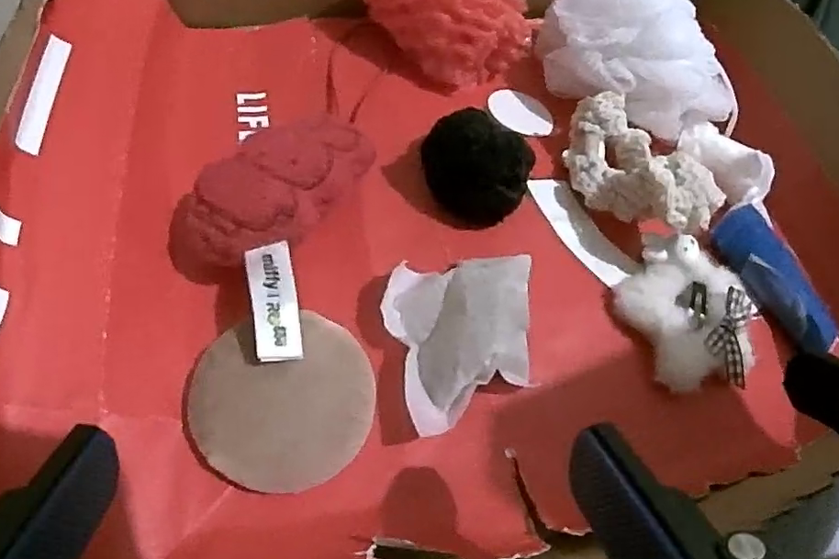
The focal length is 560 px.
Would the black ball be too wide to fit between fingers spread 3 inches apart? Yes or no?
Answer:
No
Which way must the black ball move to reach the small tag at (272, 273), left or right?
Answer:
left
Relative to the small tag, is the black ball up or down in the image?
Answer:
up
